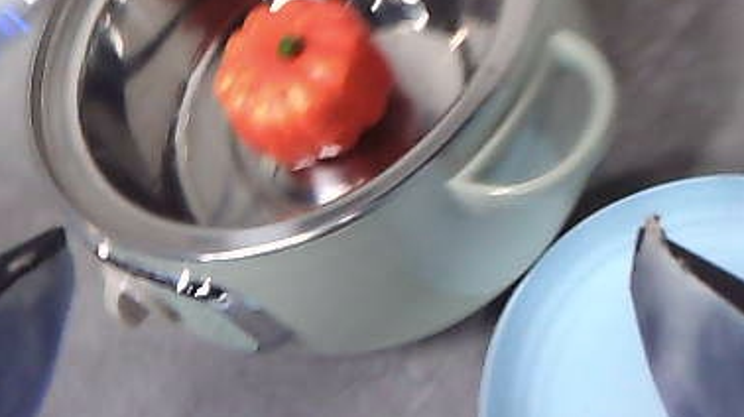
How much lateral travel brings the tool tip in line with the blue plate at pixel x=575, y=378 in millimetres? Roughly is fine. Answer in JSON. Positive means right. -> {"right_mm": 93}
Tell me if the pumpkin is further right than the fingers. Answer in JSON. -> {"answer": false}
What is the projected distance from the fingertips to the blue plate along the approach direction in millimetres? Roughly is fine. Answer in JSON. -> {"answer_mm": 186}
